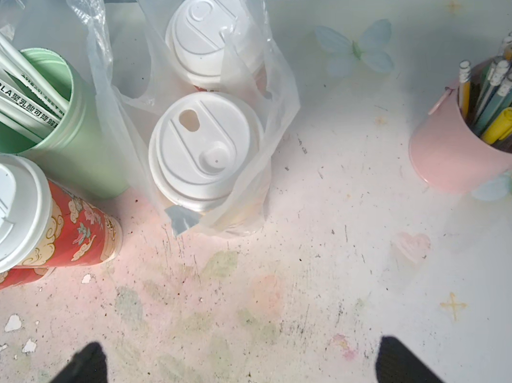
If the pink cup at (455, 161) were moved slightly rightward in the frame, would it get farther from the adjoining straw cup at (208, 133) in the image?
yes
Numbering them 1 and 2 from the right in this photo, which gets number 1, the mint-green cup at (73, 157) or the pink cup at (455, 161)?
the pink cup
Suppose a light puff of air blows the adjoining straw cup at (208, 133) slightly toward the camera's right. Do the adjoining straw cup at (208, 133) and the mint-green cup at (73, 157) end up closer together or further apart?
further apart
